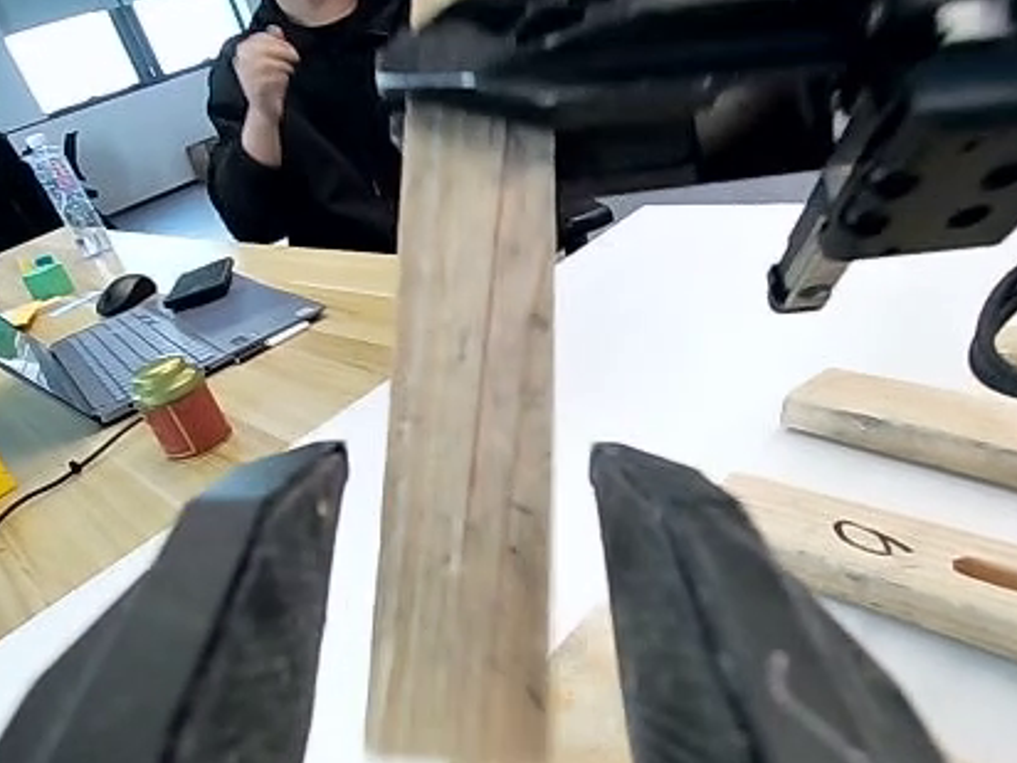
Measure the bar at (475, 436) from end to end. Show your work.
Actual size ≈ 9.9 cm
Edges: (455, 758), (496, 120)
Apparent size = sqrt((496 - 455)^2 + (758 - 120)^2) = 639 px
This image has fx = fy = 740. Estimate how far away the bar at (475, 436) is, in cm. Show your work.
Depth = focal length * actual size / apparent size = 740 * 9.9 / 639 = 11.5 cm
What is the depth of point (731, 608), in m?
0.065
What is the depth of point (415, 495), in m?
0.113
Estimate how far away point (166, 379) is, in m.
0.553
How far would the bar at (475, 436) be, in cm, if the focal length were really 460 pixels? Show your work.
Depth = focal length * actual size / apparent size = 460 * 9.9 / 639 = 7.1 cm
